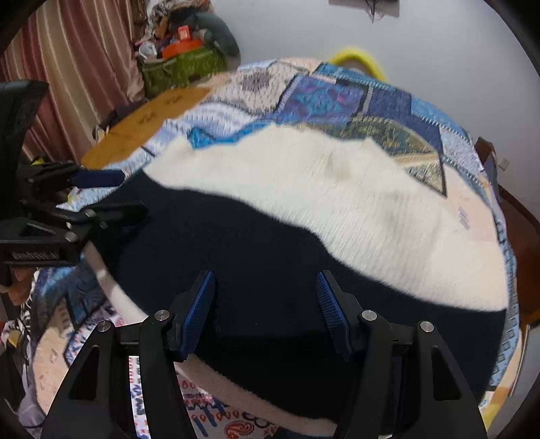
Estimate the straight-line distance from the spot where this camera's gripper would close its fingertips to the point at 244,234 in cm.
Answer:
3.4

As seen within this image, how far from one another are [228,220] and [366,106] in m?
0.46

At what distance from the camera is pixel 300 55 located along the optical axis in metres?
1.04

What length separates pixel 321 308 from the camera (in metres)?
0.10

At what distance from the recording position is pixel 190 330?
0.07 metres

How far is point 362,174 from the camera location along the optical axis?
171 mm

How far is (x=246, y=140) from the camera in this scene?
9.25 inches

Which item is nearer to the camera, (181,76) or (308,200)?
(308,200)

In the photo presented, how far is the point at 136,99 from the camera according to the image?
1243 mm

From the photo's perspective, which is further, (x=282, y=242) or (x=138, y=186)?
(x=138, y=186)

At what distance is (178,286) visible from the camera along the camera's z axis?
0.11 metres

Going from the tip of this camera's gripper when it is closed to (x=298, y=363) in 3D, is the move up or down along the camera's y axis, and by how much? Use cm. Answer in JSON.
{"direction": "down", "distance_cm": 3.3}

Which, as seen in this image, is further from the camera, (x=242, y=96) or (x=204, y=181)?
(x=242, y=96)

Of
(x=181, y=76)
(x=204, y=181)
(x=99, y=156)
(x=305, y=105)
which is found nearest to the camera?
(x=204, y=181)

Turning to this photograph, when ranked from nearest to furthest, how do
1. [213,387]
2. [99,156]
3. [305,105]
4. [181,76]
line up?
[213,387] < [305,105] < [99,156] < [181,76]

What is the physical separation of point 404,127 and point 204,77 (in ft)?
3.29

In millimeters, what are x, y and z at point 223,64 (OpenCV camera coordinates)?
(-318, -1266, 1283)

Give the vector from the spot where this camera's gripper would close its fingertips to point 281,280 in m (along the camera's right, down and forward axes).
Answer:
(0.009, -0.005, -0.015)

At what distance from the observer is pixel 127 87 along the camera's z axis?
114.5cm

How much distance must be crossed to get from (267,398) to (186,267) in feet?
0.29

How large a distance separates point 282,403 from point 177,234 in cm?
12.6

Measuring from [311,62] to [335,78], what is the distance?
0.442 feet

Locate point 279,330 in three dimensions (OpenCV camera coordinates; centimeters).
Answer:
(0.8, 5.4, 9.7)

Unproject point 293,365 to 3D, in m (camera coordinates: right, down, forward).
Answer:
(0.015, 0.071, 0.086)

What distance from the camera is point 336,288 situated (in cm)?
9.3

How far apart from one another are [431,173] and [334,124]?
0.18 m

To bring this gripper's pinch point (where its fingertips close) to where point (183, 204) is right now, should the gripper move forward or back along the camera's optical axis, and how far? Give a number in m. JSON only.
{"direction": "forward", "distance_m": 0.036}
